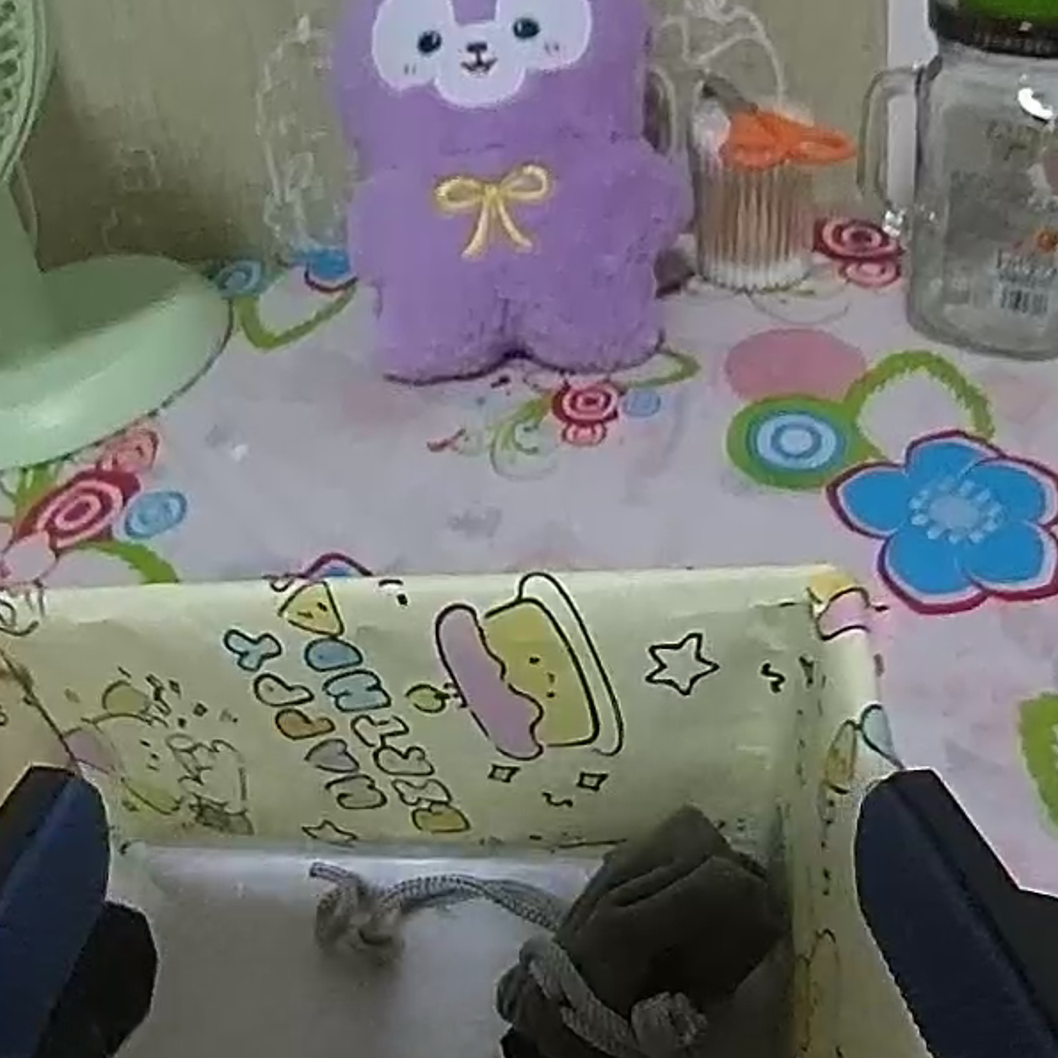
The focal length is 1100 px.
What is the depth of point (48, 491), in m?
0.436
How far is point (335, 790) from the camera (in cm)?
23.9
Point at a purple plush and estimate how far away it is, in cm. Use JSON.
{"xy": [511, 216], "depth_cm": 41.3}
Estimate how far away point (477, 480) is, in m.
0.397
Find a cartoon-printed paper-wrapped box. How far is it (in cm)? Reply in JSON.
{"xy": [541, 713], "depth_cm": 21.8}
